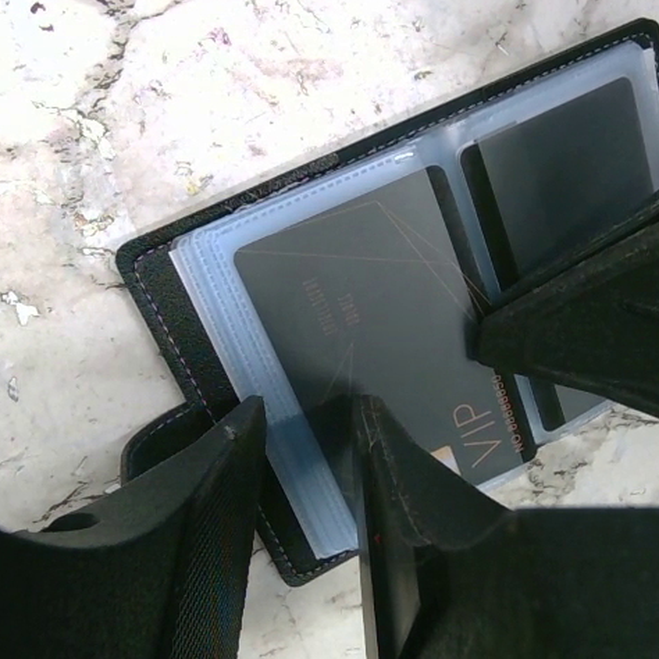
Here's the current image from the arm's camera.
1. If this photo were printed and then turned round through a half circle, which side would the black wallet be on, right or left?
Right.
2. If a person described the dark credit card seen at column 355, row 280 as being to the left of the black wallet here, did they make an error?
Yes.
